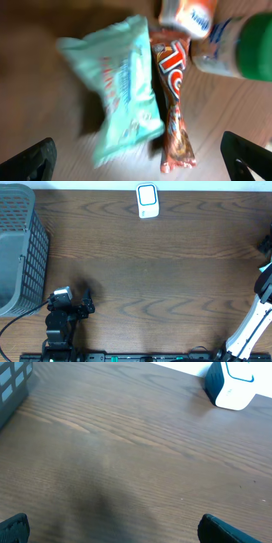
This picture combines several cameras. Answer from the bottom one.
Query: Give the lateral move that would center the gripper on the scanner @ 231,386. Measure in centimetres.
Result: Right by 26.2 cm
Query: Please tell me the depth of the scanner @ 231,386 as seen from the camera. Measure in centimetres.
Result: About 38.7 cm
Query: Self-check: in my camera frame, up or down to aim at the scanner @ 231,386?
Result: Up
